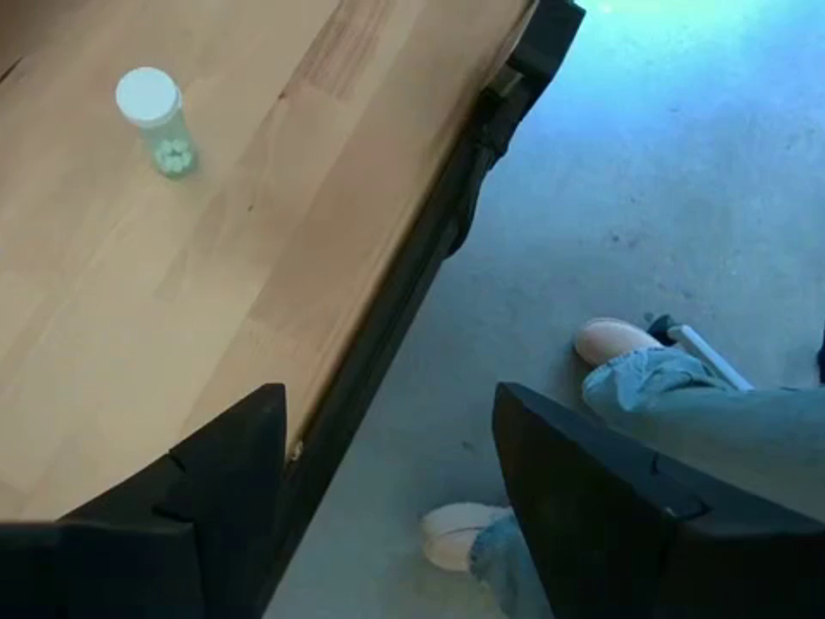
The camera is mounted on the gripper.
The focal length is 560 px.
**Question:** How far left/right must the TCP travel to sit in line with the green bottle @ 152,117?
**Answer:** 9.1 cm to the left.

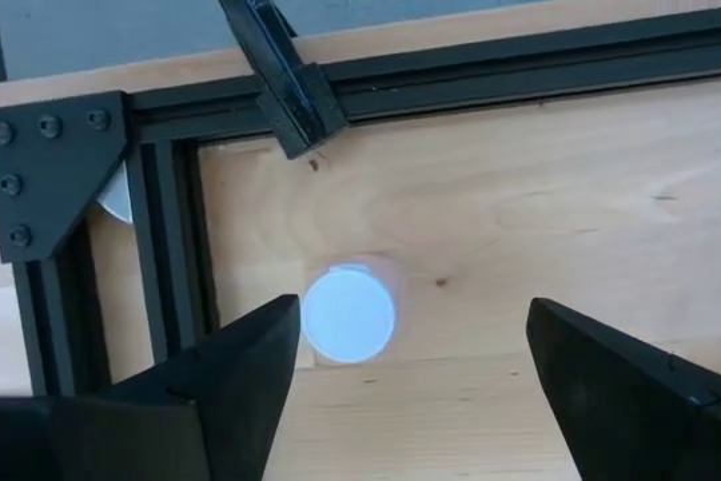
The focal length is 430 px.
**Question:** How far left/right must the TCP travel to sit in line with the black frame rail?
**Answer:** 9.5 cm to the left.

